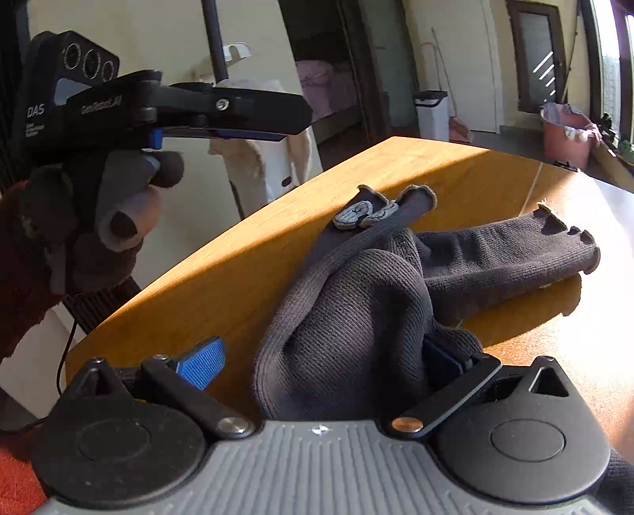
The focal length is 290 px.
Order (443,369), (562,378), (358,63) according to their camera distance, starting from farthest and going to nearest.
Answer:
1. (358,63)
2. (443,369)
3. (562,378)

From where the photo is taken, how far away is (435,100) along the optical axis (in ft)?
5.223

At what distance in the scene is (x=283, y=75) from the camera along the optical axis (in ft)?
2.665

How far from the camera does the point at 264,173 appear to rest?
53.4 cm

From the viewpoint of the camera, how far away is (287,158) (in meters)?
0.555

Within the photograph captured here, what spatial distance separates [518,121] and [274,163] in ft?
7.862

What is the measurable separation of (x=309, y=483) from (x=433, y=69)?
2.666 meters

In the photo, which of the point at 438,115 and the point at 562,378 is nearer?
the point at 562,378

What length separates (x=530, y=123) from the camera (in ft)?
5.833

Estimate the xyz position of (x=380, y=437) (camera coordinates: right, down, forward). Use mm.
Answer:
(12, 35, 54)

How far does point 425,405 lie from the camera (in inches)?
2.53

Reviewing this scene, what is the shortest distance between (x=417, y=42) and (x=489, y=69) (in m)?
0.633

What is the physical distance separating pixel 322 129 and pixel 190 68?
162.8 cm

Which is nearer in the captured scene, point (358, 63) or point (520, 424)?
point (520, 424)

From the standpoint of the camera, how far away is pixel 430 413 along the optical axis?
61mm

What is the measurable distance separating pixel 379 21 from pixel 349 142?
3.447ft

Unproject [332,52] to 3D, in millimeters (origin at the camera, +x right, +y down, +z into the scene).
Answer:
(82, -1647, 1800)

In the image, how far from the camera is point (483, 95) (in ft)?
5.987

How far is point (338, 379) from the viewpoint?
0.139m

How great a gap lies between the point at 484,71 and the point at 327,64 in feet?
4.100

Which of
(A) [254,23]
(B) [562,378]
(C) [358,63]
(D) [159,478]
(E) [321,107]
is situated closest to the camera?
(D) [159,478]

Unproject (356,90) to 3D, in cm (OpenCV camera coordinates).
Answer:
(30.0, -156.6, 223.1)
